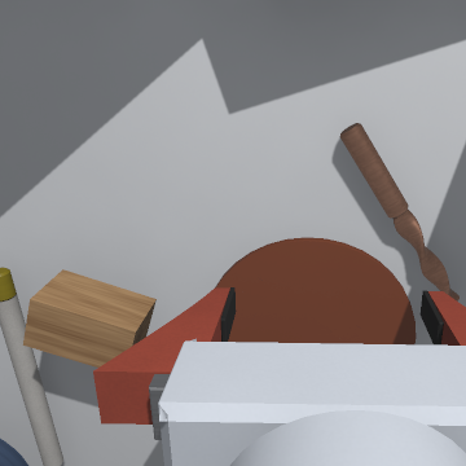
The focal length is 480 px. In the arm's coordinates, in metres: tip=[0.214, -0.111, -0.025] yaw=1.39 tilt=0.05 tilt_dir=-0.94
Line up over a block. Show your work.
Block: pixel (86, 319)
Spot straight below the gripper: (327, 250)
Gap right in the image: about -0.101 m
Gap up in the image: about -0.024 m
Image right, in the arm's axes = (cos(yaw), sin(yaw)) = (cos(1.39), sin(1.39)) = (0.180, 0.984)
Image up, in the arm's axes = (-sin(yaw), cos(yaw)) = (-0.984, 0.180)
Move = gap right * image right + gap up * image up = -0.101 * (0.180, 0.984) + (-0.024) * (-0.984, 0.180) = (0.005, -0.104) m
New position = tip + move = (0.214, -0.111) + (0.005, -0.104) = (0.219, -0.215) m
Length of the move = sqrt(0.005^2 + (-0.104)^2) = 0.104 m
Lined up to begin with (within 0.02 m)? 0.104 >= 0.02, so no
